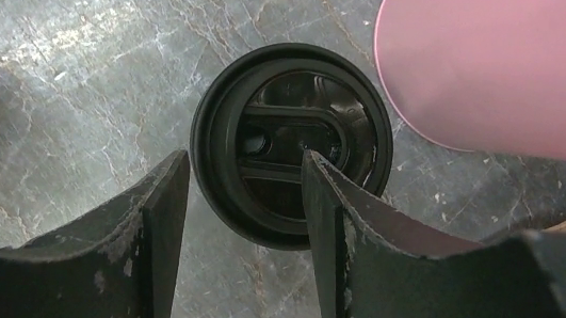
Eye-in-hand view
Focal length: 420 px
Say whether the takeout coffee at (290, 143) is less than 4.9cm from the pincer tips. yes
